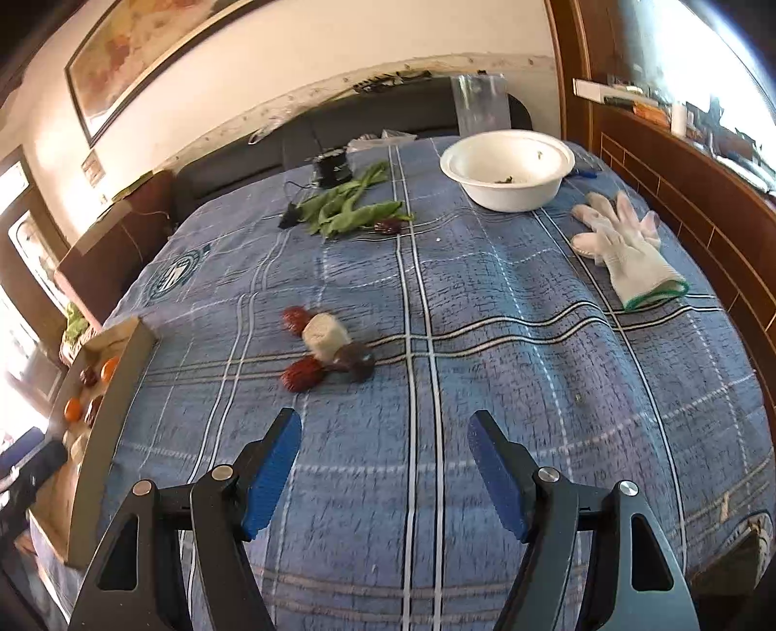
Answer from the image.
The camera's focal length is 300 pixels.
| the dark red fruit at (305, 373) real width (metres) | 0.020 |
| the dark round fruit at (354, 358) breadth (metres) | 0.026 |
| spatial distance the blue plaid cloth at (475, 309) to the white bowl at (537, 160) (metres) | 0.238 |
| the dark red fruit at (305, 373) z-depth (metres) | 0.191 |
